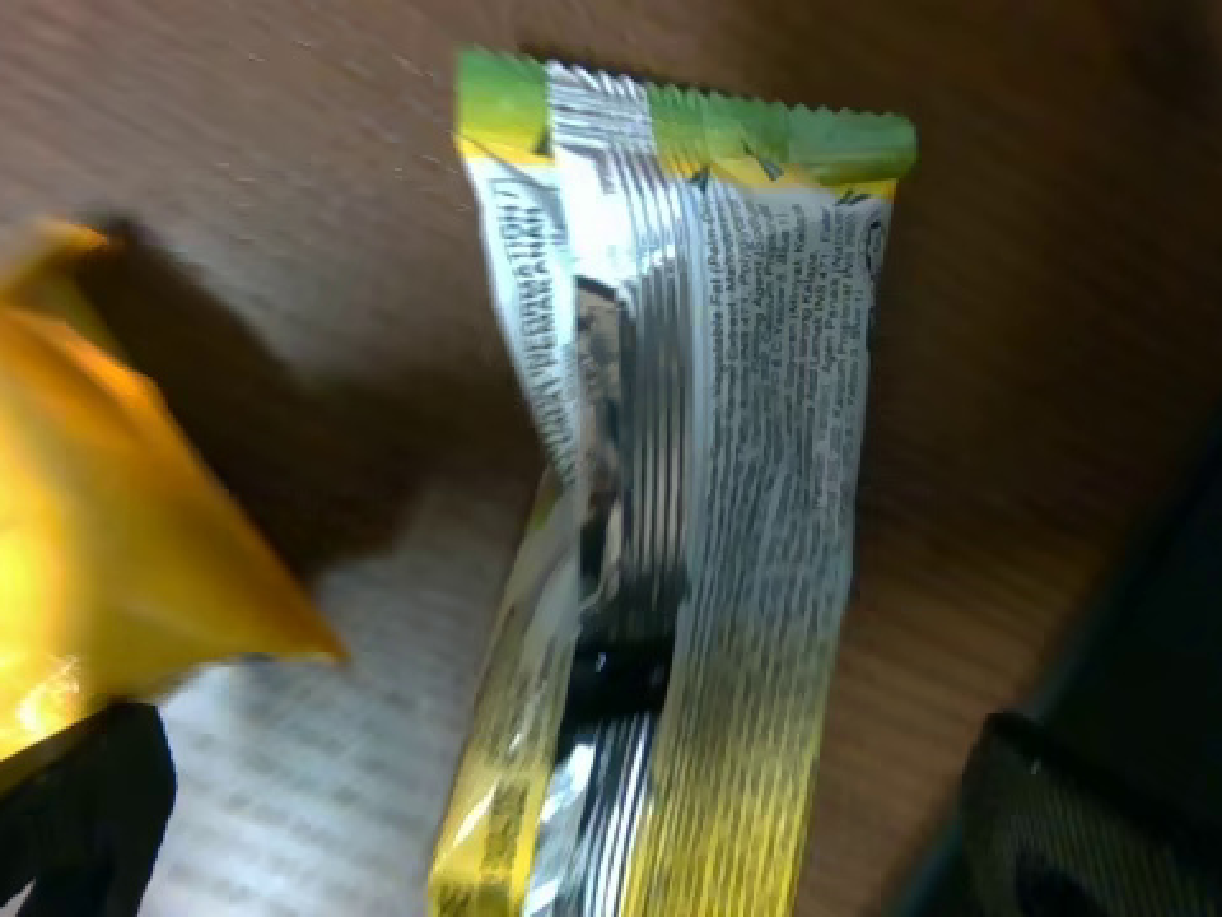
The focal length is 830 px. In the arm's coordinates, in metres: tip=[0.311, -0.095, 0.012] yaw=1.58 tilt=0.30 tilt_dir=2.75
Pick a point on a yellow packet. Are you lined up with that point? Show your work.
Yellow packet: pixel (8, 559)
Going straight down, the gripper lands at: (553, 752)
Error right in the image ≈ -0.056 m
Error up in the image ≈ 0.025 m
Image right, in the arm's axes = (cos(yaw), sin(yaw)) = (cos(1.58), sin(1.58)) = (-0.009, 1.000)
Image up, in the arm's axes = (-sin(yaw), cos(yaw)) = (-1.000, -0.009)
Move = error right × image right + error up × image up = -0.056 × (-0.009, 1.000) + 0.025 × (-1.000, -0.009) = (-0.024, -0.056) m
New position = tip + move = (0.311, -0.095) + (-0.024, -0.056) = (0.287, -0.151) m
Length of the move = √((-0.024)² + (-0.056)²) = 0.061 m
Lined up (within 0.02 m)? 0.061 ≥ 0.02, so no
